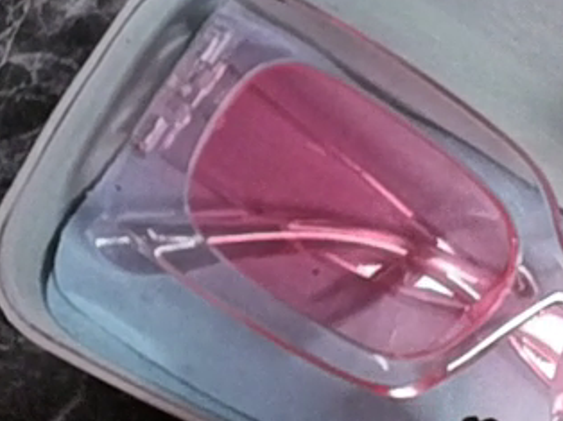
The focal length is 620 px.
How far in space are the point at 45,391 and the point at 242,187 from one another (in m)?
0.051

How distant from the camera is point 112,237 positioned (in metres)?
0.093

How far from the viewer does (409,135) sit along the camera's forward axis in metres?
0.099

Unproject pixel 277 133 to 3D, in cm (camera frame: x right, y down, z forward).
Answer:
(-0.1, -1.2, 9.5)

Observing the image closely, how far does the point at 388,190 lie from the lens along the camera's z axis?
9.7 cm

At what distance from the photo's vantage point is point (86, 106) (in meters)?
0.098

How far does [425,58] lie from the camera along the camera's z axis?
0.098 meters

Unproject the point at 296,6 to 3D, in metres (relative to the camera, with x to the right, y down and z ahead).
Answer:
(0.003, -0.035, 0.101)

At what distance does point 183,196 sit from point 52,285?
26mm

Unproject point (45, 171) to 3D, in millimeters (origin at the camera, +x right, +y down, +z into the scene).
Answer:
(-39, -6, 97)

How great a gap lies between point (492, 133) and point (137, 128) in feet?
0.199

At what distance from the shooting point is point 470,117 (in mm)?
103

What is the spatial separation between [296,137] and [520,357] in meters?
0.057

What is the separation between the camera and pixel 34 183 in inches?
3.80

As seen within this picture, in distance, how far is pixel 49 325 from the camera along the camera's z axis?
9.6cm

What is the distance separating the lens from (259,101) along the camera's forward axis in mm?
95
